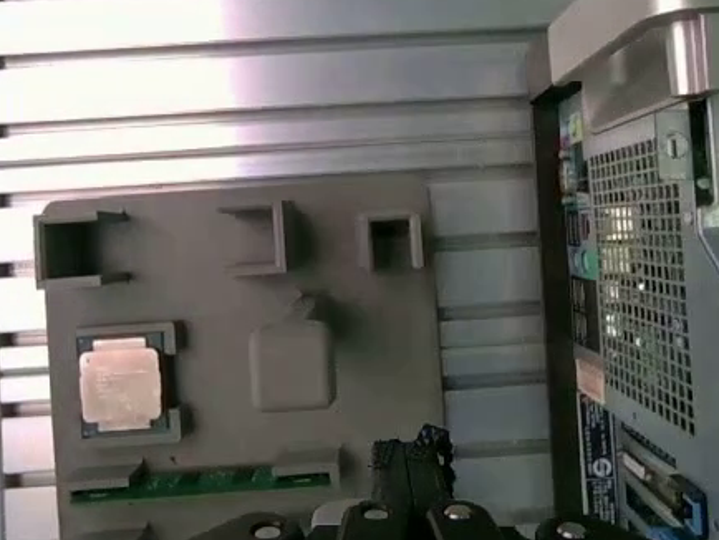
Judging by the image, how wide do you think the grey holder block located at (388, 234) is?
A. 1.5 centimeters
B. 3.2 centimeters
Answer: B
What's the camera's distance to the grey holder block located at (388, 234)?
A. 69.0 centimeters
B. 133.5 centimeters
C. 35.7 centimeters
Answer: C
